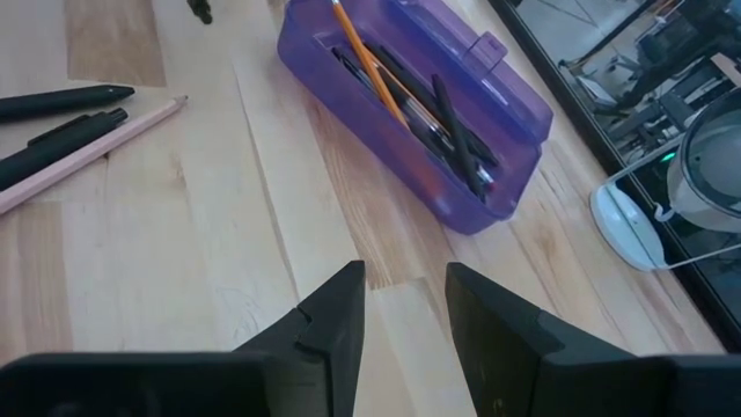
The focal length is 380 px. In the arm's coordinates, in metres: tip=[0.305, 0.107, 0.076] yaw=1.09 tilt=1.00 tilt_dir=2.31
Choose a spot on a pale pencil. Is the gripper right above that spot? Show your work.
Pale pencil: pixel (54, 173)
Spot straight below the gripper: (294, 343)
Error right in the image ≈ -0.120 m
Error up in the image ≈ 0.061 m
Image right, in the arm's axes = (cos(yaw), sin(yaw)) = (cos(1.09), sin(1.09)) = (0.462, 0.887)
Image up, in the arm's axes = (-sin(yaw), cos(yaw)) = (-0.887, 0.462)
Move = error right × image right + error up × image up = -0.120 × (0.462, 0.887) + 0.061 × (-0.887, 0.462) = (-0.110, -0.078) m
Target = tip + move = (0.305, 0.107) + (-0.110, -0.078) = (0.195, 0.029) m
Length of the move = √((-0.110)² + (-0.078)²) = 0.135 m
Lined up (within 0.02 m)? 0.135 ≥ 0.02, so no
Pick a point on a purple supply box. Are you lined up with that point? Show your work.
Purple supply box: pixel (415, 27)
Spot straight below the gripper: (294, 343)
Error right in the image ≈ 0.075 m
Error up in the image ≈ 0.286 m
Image right, in the arm's axes = (cos(yaw), sin(yaw)) = (cos(1.09), sin(1.09)) = (0.462, 0.887)
Image up, in the arm's axes = (-sin(yaw), cos(yaw)) = (-0.887, 0.462)
Move = error right × image right + error up × image up = 0.075 × (0.462, 0.887) + 0.286 × (-0.887, 0.462) = (-0.219, 0.199) m
Target = tip + move = (0.305, 0.107) + (-0.219, 0.199) = (0.086, 0.306) m
Length of the move = √((-0.219)² + 0.199²) = 0.296 m
Lined up (within 0.02 m)? 0.296 ≥ 0.02, so no
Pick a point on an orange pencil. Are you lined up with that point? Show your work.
Orange pencil: pixel (356, 42)
Spot straight below the gripper: (294, 343)
Error right in the image ≈ 0.015 m
Error up in the image ≈ 0.216 m
Image right, in the arm's axes = (cos(yaw), sin(yaw)) = (cos(1.09), sin(1.09)) = (0.462, 0.887)
Image up, in the arm's axes = (-sin(yaw), cos(yaw)) = (-0.887, 0.462)
Move = error right × image right + error up × image up = 0.015 × (0.462, 0.887) + 0.216 × (-0.887, 0.462) = (-0.185, 0.113) m
Target = tip + move = (0.305, 0.107) + (-0.185, 0.113) = (0.120, 0.220) m
Length of the move = √((-0.185)² + 0.113²) = 0.217 m
Lined up (within 0.02 m)? 0.217 ≥ 0.02, so no
